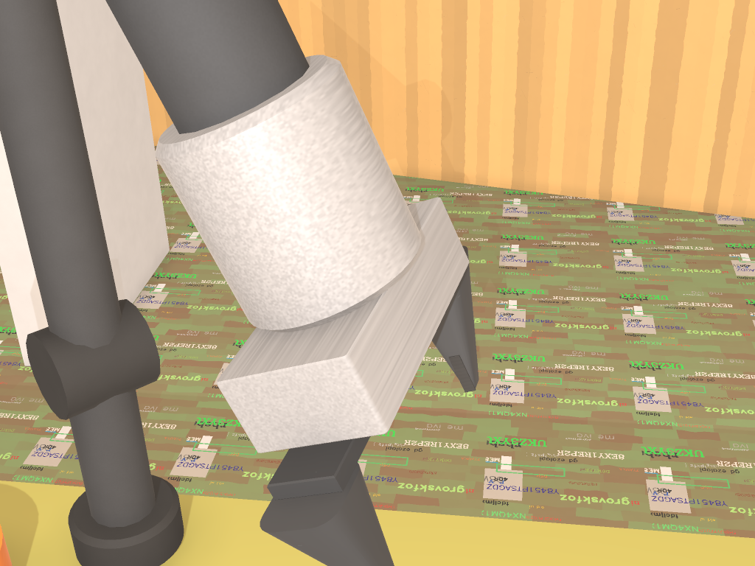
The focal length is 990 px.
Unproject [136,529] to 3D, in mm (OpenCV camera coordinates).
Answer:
(-162, 166, 663)

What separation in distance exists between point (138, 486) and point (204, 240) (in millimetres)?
403

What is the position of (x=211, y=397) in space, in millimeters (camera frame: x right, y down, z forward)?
(-350, 242, 2088)

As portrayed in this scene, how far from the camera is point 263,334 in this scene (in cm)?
30.9

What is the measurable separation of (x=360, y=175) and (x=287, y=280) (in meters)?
0.037

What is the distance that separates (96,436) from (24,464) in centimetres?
140.4

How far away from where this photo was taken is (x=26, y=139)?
53.6cm

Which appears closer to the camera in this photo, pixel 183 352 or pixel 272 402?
pixel 272 402

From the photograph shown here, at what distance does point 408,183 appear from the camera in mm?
3031

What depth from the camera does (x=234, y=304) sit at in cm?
242.6

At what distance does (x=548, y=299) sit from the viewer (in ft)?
7.886

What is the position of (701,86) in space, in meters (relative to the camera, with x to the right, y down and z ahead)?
(0.866, -0.525, 2.638)

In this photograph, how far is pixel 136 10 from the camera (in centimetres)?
26.6

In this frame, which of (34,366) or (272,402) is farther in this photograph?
(34,366)

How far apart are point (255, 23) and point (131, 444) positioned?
0.429 m

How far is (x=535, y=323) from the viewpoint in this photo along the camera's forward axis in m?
2.308

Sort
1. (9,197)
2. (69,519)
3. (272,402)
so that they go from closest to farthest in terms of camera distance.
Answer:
1. (272,402)
2. (69,519)
3. (9,197)

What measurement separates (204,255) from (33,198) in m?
2.120

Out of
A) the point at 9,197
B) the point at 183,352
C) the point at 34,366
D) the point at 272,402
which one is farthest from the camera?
the point at 183,352

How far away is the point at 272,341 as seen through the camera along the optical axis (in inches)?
11.88

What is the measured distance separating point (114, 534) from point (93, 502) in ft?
0.084

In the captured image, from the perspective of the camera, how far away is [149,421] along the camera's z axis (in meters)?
2.021
